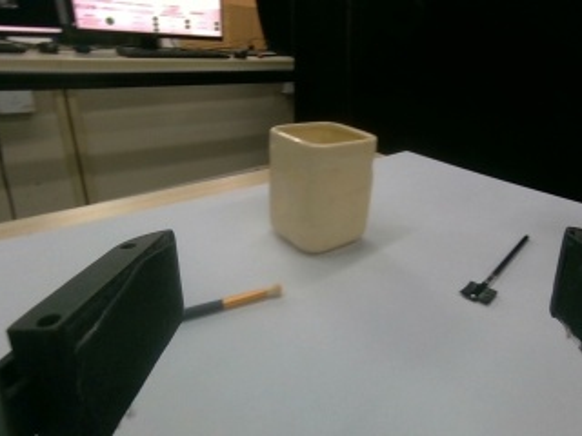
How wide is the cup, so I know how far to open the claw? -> 0.10 meters.
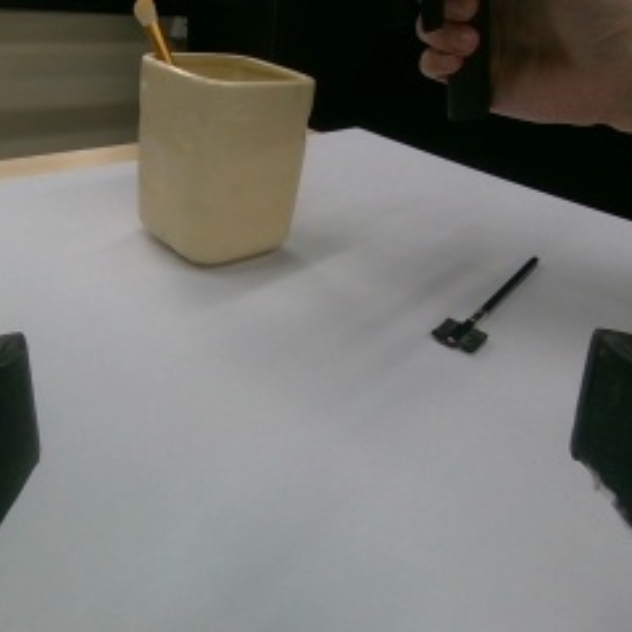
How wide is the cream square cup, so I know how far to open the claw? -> 0.10 meters.
